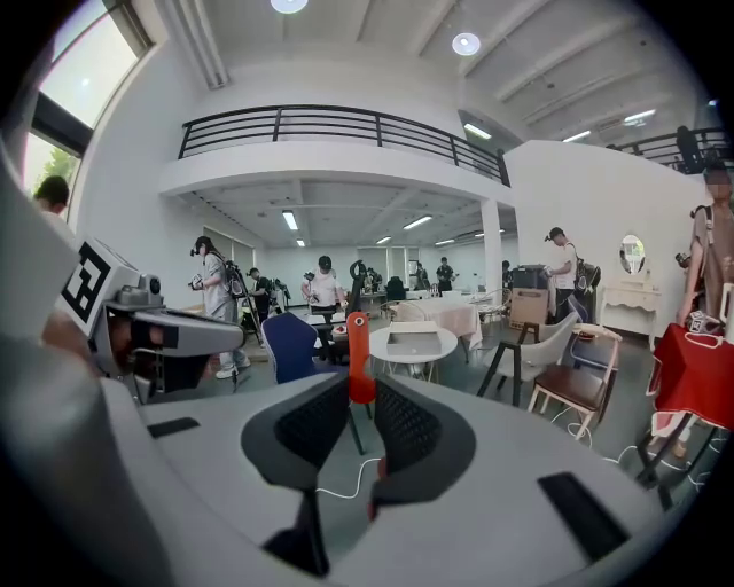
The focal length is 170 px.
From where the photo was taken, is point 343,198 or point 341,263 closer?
point 343,198

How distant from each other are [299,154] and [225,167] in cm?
96.9

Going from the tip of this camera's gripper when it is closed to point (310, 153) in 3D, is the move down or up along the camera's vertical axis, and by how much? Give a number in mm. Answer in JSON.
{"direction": "up", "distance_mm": 1771}

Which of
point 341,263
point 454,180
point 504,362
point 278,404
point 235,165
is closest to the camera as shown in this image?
point 278,404

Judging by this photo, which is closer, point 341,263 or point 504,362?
point 504,362

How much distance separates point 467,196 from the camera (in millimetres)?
2614

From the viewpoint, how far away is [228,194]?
2316 mm

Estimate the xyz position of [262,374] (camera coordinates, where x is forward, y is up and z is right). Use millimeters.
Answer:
(1784, -1026, -1262)

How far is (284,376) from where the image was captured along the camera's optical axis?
79.7cm

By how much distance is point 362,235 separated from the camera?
504.3 centimetres

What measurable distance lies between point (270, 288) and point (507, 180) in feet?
18.93

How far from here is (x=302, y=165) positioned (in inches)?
69.93

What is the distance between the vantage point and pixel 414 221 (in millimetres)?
4124

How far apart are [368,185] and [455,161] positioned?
5.656 feet

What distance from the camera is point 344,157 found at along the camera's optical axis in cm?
188.9

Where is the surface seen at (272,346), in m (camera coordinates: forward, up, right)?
(0.764, -0.280, -0.461)

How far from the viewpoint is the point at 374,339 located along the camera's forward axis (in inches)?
37.07

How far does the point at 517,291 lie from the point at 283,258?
589.9cm

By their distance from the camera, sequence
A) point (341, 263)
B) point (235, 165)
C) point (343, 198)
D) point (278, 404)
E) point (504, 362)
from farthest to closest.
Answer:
point (341, 263)
point (343, 198)
point (235, 165)
point (504, 362)
point (278, 404)

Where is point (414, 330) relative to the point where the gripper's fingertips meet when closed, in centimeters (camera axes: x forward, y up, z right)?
(72.2, -15.1, 24.9)

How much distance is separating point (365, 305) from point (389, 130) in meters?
3.89

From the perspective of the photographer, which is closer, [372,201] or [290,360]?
[290,360]

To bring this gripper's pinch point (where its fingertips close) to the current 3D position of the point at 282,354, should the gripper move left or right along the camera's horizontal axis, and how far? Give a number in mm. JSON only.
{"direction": "left", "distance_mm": 426}

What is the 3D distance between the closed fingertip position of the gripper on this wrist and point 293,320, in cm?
107.0

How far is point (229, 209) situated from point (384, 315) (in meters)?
4.55

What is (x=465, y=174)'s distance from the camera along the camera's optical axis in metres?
2.41

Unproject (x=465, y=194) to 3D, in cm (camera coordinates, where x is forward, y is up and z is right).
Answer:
(255.0, 167.9, 173.4)
